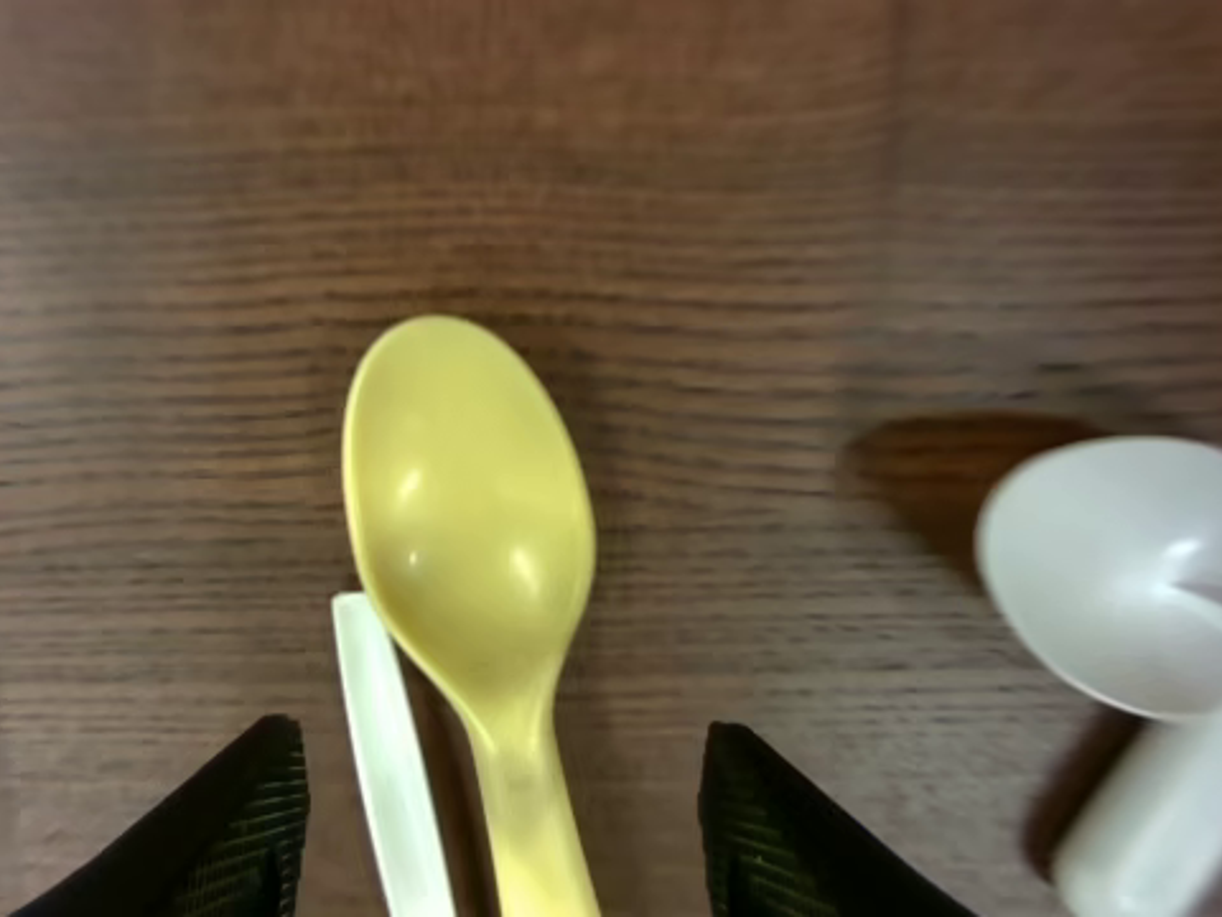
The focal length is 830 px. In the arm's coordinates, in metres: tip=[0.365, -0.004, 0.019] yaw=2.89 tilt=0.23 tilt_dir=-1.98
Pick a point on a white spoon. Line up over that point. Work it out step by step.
White spoon: pixel (1151, 538)
Going straight down, the gripper lands at: (495, 689)
Error right in the picture ≈ 0.095 m
Error up in the picture ≈ 0.019 m
Picture right, in the arm's axes = (cos(yaw), sin(yaw)) = (cos(2.89), sin(2.89)) = (-0.969, 0.249)
Picture up, in the arm's axes = (-sin(yaw), cos(yaw)) = (-0.249, -0.969)
Move = error right · picture right + error up · picture up = 0.095 · (-0.969, 0.249) + 0.019 · (-0.249, -0.969) = (-0.097, 0.005) m
New position = tip + move = (0.365, -0.004) + (-0.097, 0.005) = (0.268, 0.001) m
Distance to move = √((-0.097)² + 0.005²) = 0.097 m
Already lined up (within 0.02 m)? 0.097 ≥ 0.02, so no
